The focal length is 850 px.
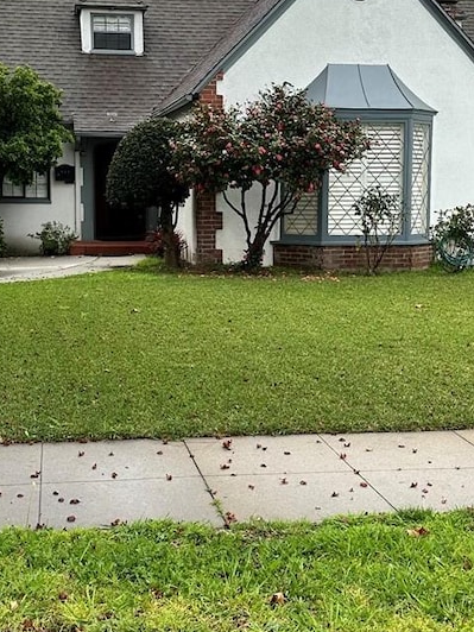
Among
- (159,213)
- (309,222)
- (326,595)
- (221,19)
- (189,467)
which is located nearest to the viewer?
(326,595)

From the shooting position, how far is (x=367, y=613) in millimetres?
3313

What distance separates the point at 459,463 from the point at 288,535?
158cm

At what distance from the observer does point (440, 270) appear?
14.8m

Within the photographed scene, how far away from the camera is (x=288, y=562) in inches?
148

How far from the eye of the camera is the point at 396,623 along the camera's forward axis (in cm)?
324

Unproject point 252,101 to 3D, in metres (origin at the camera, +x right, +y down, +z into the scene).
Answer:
(0.26, -3.62, 14.33)

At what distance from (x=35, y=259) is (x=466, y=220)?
8.46 meters

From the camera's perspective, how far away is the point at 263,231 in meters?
13.9

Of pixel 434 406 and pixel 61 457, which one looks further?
pixel 434 406

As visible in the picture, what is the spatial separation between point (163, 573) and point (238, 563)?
1.09 feet

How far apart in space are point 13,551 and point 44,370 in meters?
3.39

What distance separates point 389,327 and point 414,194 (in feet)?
20.6

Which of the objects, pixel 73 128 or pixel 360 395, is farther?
pixel 73 128

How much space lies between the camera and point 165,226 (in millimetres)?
15054

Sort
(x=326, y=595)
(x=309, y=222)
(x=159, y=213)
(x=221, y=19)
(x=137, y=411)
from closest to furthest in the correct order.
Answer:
(x=326, y=595) < (x=137, y=411) < (x=309, y=222) < (x=159, y=213) < (x=221, y=19)

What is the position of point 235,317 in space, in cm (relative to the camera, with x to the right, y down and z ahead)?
(-1, 2, 960)

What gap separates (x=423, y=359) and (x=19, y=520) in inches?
173

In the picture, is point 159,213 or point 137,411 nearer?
point 137,411

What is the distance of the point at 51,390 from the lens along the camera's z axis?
6.50 metres

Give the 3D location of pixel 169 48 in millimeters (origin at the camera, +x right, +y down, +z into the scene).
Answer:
(-1621, -6410, 20240)

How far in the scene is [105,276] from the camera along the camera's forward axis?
1359 cm

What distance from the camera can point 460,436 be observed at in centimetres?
574
